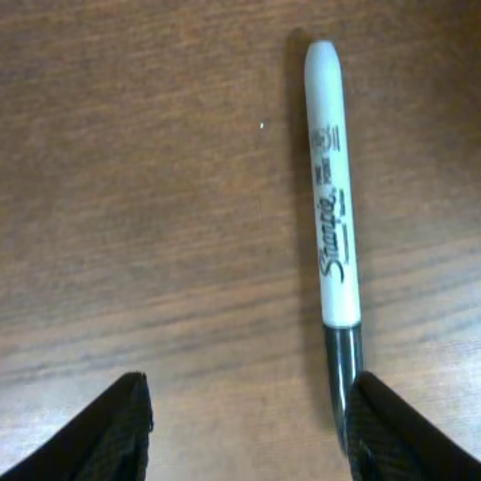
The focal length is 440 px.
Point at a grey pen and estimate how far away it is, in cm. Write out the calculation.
Location: (325, 95)
Endpoints: (320, 40), (347, 393)
Apparent size = √((347 − 320)² + (393 − 40)²) = 354 px
Actual size ≈ 11.2 cm
Distance from the camera = focal length × actual size / apparent size = 440 × 11.2 / 354 = 13.9 cm
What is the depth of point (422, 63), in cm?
13.3
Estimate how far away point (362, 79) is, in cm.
13.4
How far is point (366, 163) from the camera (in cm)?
13.9
